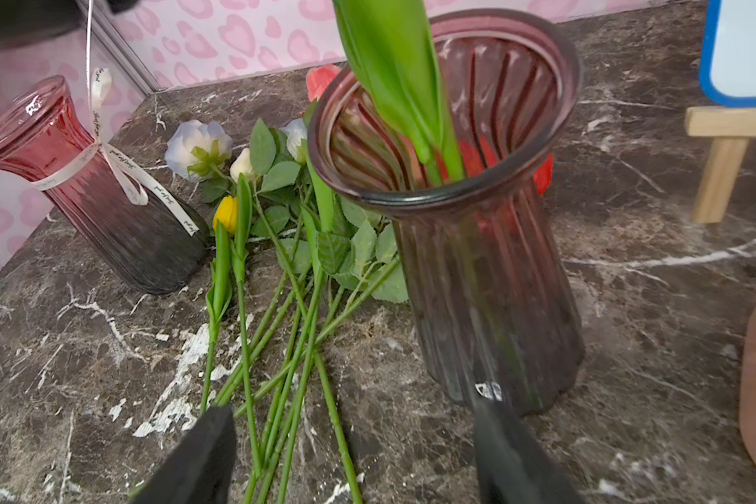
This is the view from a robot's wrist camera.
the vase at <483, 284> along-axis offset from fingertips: 8.5 cm
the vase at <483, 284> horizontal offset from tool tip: 6.0 cm to the right
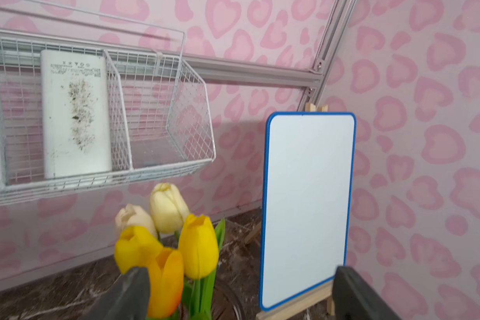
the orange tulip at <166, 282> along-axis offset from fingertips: 4.8 cm
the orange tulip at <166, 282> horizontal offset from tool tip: 4.8 cm to the left
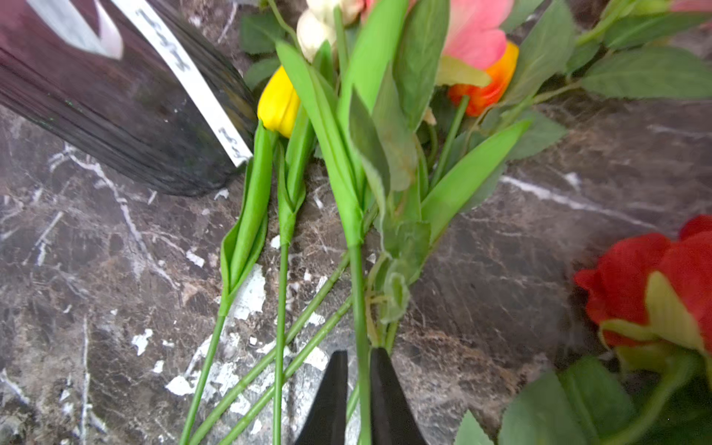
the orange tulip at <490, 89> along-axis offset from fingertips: 10.1 cm
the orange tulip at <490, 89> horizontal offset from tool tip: 7.9 cm to the right
